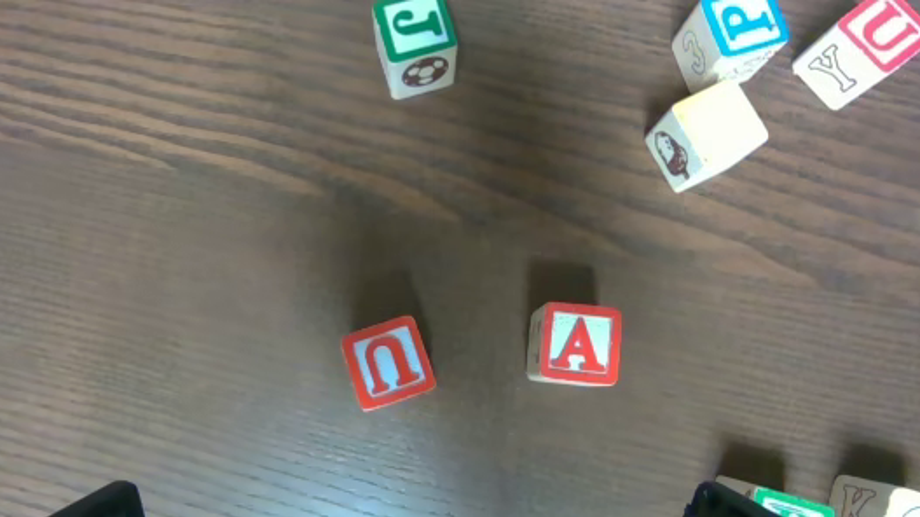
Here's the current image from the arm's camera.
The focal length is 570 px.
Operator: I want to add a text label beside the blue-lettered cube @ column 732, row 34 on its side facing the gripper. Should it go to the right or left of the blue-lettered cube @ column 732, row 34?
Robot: left
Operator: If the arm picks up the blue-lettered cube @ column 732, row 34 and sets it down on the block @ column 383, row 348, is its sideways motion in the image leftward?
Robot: yes
